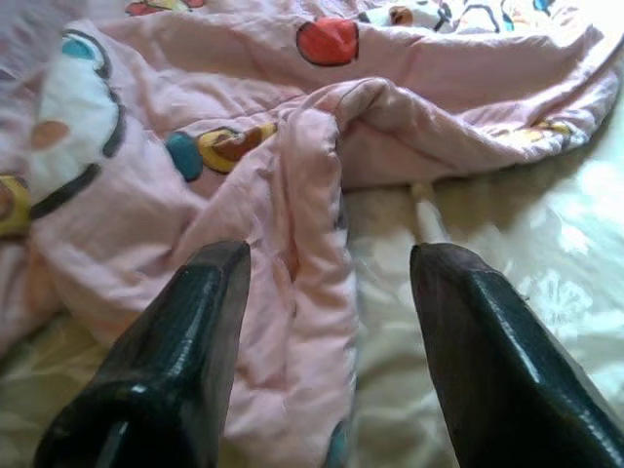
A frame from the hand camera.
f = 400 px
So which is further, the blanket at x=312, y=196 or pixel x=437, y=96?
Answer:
pixel x=437, y=96
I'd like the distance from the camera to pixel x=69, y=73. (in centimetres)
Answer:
Its depth is about 31.2 cm.
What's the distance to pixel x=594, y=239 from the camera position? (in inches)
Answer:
Its depth is about 13.6 in.
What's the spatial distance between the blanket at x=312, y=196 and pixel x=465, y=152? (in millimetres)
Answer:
approx 150 mm
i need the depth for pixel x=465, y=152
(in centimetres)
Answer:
33.9 cm.
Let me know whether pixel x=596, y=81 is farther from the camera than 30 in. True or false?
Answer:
false
